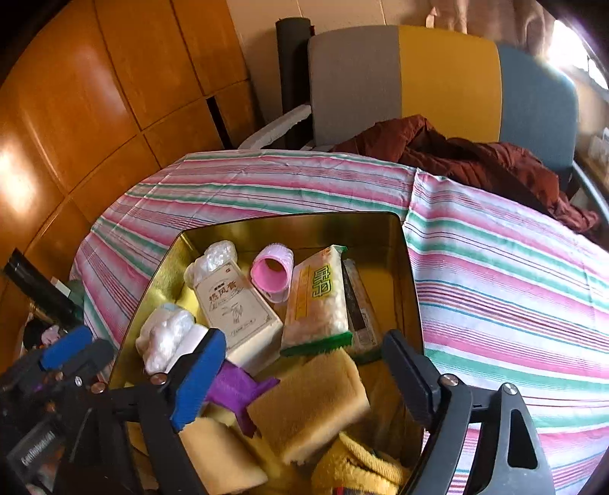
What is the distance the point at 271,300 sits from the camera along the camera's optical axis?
198 mm

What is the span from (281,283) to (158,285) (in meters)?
0.166

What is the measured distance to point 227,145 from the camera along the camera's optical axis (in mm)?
1098

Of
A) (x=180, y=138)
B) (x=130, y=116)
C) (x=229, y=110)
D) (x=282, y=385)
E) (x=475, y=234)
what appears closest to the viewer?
(x=282, y=385)

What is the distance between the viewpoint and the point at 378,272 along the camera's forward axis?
244mm

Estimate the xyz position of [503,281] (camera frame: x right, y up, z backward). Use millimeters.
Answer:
(234, -18, -199)

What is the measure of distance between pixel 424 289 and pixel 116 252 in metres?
0.588

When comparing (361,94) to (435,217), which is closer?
(435,217)

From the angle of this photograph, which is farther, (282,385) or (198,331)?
(198,331)

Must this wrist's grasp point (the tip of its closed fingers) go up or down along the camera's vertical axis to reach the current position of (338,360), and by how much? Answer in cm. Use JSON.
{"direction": "down", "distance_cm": 2.2}

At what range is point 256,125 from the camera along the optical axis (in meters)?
1.219

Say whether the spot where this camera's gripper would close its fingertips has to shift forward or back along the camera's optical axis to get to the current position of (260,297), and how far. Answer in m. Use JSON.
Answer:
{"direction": "forward", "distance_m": 0.061}

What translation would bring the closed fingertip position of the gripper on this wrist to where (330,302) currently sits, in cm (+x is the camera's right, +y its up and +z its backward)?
(1.9, 1.1, -3.9)

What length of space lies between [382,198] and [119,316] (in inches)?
17.60

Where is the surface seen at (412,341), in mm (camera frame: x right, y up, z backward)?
(84, -58, -160)

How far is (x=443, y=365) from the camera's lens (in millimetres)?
166

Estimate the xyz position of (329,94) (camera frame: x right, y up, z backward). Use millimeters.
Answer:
(106, 690, -748)

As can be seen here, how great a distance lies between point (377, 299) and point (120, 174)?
3.175 ft

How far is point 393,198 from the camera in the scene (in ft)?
1.027

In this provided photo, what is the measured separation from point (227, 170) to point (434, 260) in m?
0.471

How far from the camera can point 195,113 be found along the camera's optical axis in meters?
0.848

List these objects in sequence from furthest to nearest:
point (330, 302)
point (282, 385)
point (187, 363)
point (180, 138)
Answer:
point (180, 138), point (330, 302), point (282, 385), point (187, 363)

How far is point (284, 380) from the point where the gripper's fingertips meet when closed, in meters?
0.041

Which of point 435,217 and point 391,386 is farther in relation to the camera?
point 435,217

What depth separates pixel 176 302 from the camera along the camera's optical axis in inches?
10.85

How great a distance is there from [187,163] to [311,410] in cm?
73.7

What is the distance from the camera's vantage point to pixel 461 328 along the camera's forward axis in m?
0.183
